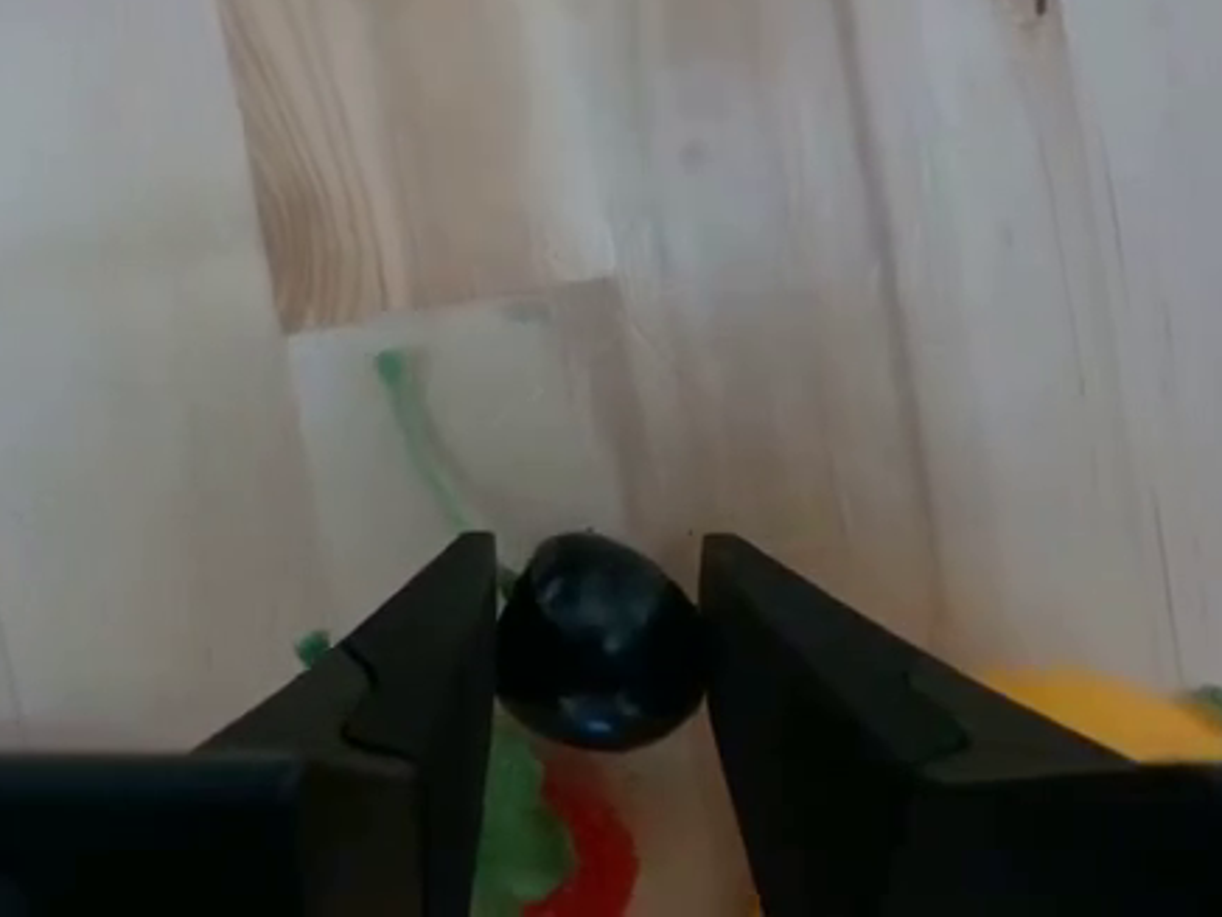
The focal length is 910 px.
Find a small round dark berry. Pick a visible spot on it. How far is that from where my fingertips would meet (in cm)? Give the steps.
Where the fingertips would meet: at (605, 568), depth ≈ 10.9 cm
Small round dark berry: at (595, 643), depth ≈ 9.7 cm
Ahead = object depth − fingertip depth = 9.7 − 10.9 = -1.2 cm
Right of the fingertips ≈ -0.2 cm
Down from the fingertips ≈ 0.6 cm
Distance = √(ahead² + right² + down²) = √((-1.2)² + (-0.2)² + 0.6²) = 1.4 cm
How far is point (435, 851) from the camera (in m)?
0.065
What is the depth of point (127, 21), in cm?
11.1
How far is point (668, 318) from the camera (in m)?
0.115
